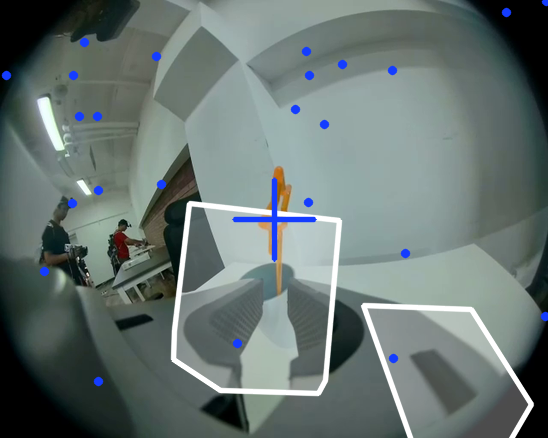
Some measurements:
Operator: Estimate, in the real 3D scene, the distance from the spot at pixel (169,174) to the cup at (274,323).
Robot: Somewhere around 122.6 centimeters.
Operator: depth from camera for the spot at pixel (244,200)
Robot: Looks like 40.7 centimeters.
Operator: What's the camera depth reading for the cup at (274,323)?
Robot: It's roughly 12.9 centimeters from the lens.
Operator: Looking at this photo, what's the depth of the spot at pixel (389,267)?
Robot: The spot at pixel (389,267) sits about 22.4 centimeters away.
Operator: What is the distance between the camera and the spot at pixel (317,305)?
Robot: 6.9 centimeters, roughly.
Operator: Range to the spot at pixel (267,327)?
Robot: 13.3 centimeters, roughly.
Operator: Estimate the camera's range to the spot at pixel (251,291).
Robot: I'd estimate 8.7 centimeters.
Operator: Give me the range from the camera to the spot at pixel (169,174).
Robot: Somewhere near 86.6 centimeters.
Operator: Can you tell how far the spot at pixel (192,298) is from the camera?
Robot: The depth is 6.1 centimeters.
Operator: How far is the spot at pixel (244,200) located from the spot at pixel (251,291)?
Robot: I get 34.7 centimeters.
